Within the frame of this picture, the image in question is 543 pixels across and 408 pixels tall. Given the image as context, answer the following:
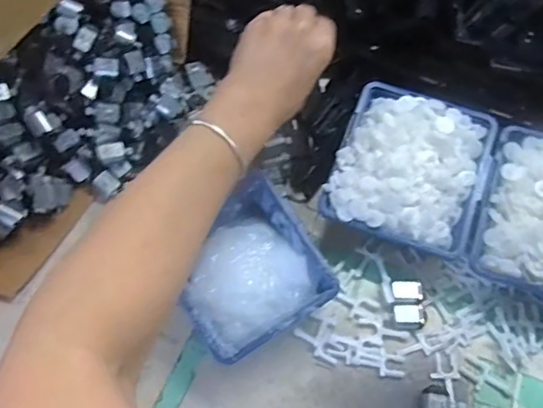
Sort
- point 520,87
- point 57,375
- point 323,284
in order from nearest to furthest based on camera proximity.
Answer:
point 57,375 → point 323,284 → point 520,87

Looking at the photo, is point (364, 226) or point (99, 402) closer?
point (99, 402)

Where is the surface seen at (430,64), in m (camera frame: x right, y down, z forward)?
(0.161, -0.141, 0.523)

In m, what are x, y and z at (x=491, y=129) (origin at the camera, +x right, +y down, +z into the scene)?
(0.194, -0.065, 0.454)

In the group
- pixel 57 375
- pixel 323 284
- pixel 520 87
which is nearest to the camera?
pixel 57 375

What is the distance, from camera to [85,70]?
487mm

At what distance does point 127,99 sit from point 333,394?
327 mm

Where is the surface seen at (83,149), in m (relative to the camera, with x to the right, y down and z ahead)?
(-0.173, -0.051, 0.490)

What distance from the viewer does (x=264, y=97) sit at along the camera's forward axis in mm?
377

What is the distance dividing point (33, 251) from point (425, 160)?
34.5 centimetres

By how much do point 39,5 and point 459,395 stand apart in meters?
0.467

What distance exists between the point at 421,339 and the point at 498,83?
9.94 inches

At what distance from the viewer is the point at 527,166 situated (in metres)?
0.429

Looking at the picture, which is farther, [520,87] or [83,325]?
[520,87]

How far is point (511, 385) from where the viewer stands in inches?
16.01

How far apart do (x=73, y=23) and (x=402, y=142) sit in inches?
12.40

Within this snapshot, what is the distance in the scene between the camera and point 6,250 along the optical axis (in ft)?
1.529

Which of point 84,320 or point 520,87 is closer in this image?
point 84,320

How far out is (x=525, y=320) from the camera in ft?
1.398

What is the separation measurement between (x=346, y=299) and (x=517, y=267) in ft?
0.449

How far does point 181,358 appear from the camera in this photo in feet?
1.388

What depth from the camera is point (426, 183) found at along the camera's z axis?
43.2cm

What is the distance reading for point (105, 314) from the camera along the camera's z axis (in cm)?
25.4
